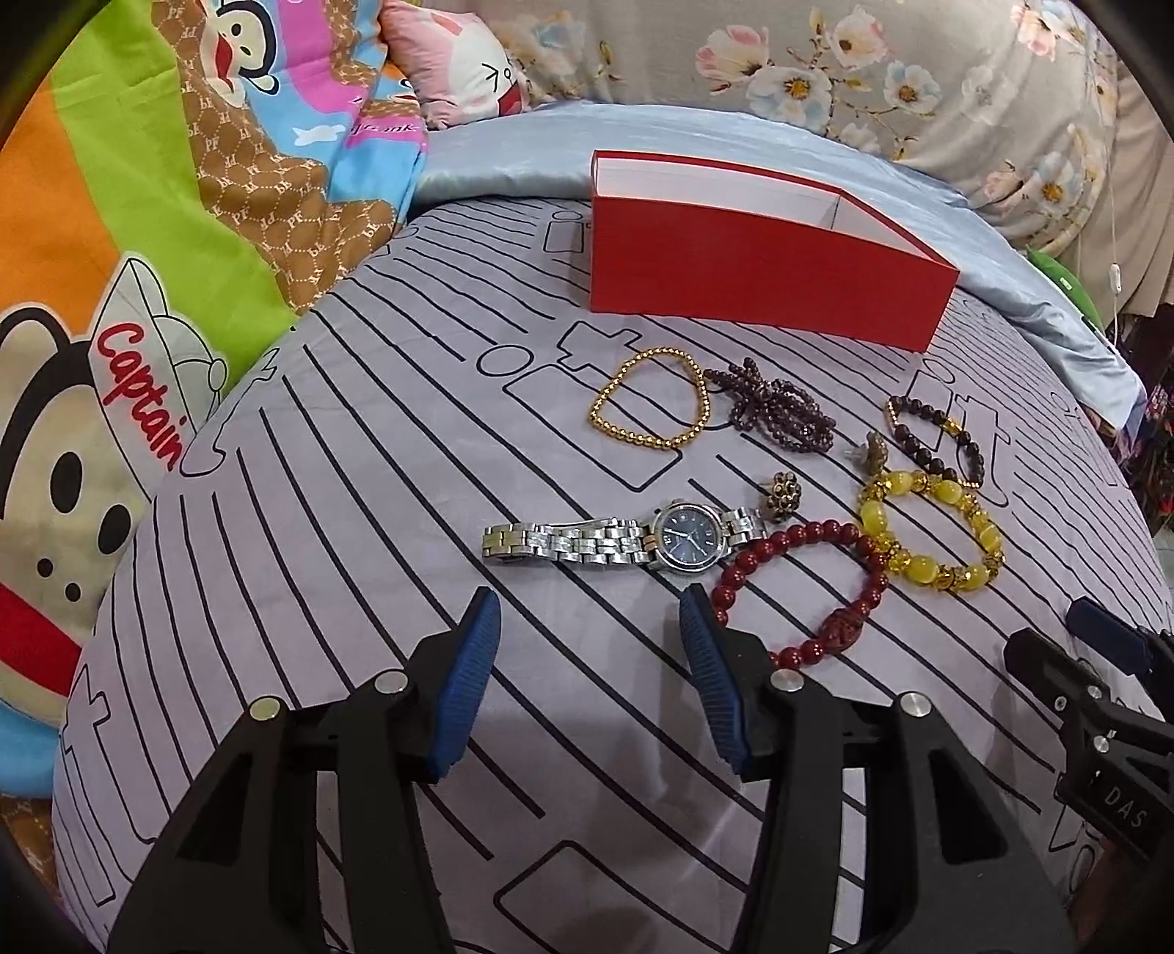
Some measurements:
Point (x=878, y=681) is 0.0 cm above the bed.
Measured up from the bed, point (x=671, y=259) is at 3.5 cm.
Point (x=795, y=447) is 0.0 cm above the bed.
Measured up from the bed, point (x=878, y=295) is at 3.6 cm.
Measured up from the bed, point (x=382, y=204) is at 2.0 cm.
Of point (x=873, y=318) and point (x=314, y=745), point (x=873, y=318) is lower.
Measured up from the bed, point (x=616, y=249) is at 3.8 cm.
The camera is 12.4 cm above the bed.
